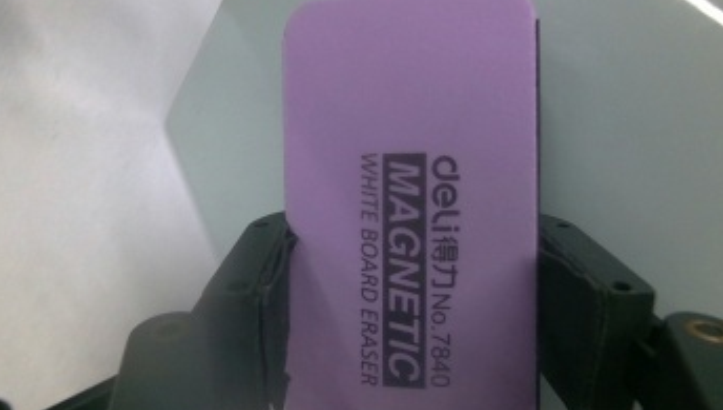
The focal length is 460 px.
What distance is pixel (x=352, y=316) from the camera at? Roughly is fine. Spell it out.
Nine centimetres

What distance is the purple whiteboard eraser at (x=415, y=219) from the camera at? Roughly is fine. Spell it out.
Eight centimetres

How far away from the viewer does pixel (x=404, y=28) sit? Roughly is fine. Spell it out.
Nine centimetres

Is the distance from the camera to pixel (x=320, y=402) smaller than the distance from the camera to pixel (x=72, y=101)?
Yes

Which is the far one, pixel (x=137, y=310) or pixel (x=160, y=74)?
Pixel (x=160, y=74)

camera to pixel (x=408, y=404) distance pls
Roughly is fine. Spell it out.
Eight centimetres

